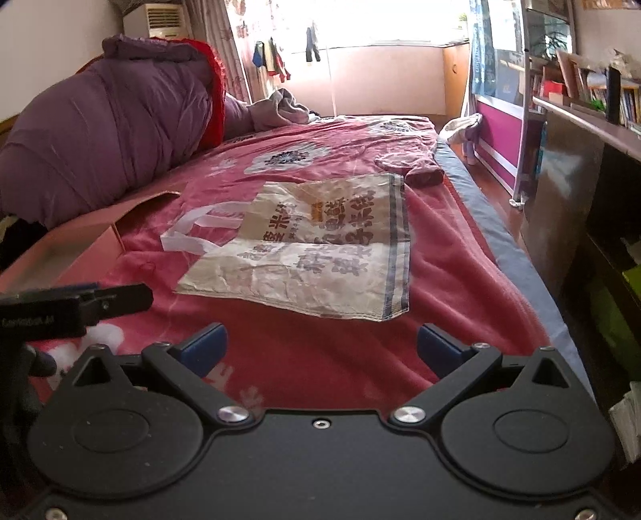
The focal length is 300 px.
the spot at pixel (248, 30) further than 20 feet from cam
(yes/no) No.
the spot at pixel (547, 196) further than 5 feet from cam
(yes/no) No.
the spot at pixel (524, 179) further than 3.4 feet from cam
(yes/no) Yes.
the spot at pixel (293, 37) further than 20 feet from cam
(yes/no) No.
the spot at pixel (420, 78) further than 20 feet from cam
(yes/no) No.
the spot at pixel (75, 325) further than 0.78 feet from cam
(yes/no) No.
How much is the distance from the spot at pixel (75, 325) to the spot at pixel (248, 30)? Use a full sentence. Between the spot at pixel (75, 325) and the spot at pixel (248, 30), the distance is 11.0 feet.
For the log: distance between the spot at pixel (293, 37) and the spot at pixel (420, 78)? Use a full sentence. The real-world distance between the spot at pixel (293, 37) and the spot at pixel (420, 78) is approximately 5.1 feet.
